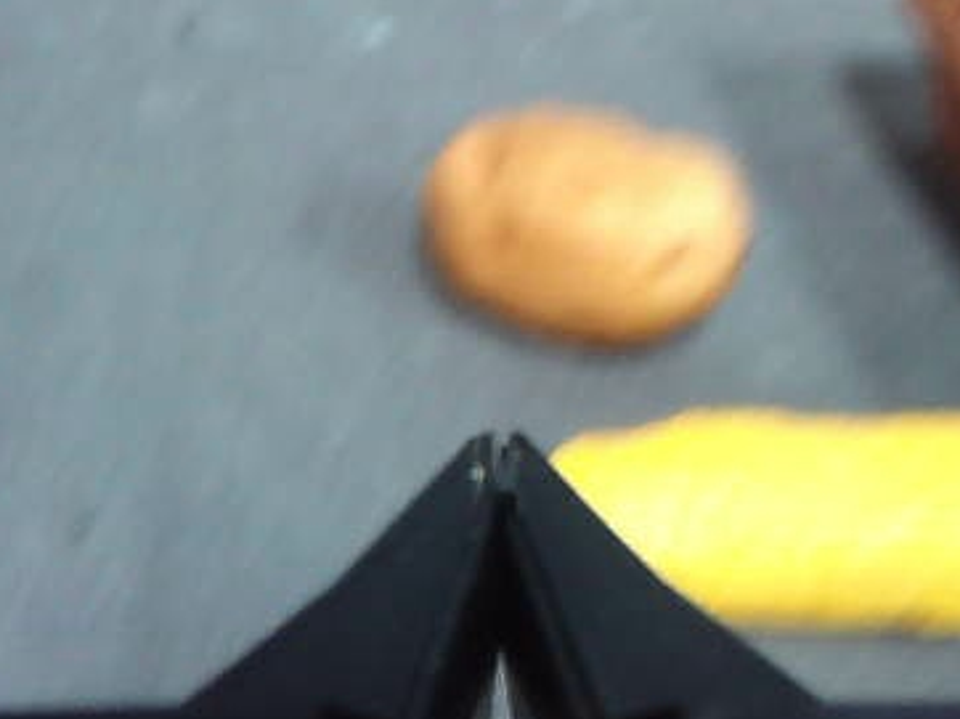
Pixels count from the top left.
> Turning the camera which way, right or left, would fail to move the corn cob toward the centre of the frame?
Left
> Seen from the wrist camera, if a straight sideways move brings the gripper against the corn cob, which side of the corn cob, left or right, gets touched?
Left
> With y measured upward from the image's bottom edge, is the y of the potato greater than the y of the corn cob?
Yes
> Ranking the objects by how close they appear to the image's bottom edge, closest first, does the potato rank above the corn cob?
No
